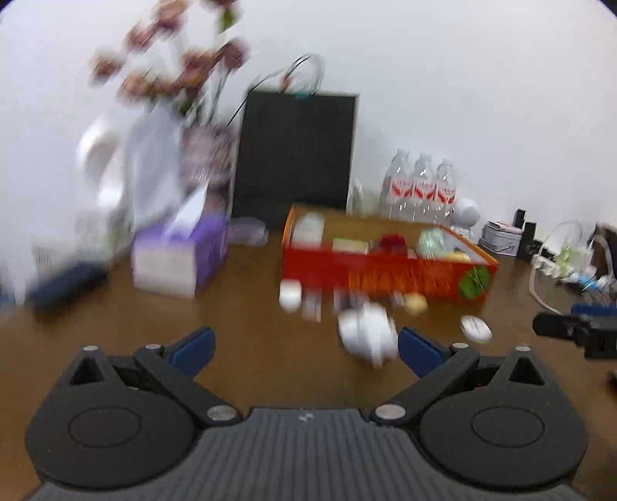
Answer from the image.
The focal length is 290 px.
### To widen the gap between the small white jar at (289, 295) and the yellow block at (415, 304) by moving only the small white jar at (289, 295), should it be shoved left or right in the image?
left

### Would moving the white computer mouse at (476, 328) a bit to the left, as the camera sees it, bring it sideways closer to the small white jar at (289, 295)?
yes

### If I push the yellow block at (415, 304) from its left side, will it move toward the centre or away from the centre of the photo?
away from the centre

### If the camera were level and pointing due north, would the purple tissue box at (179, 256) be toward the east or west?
west

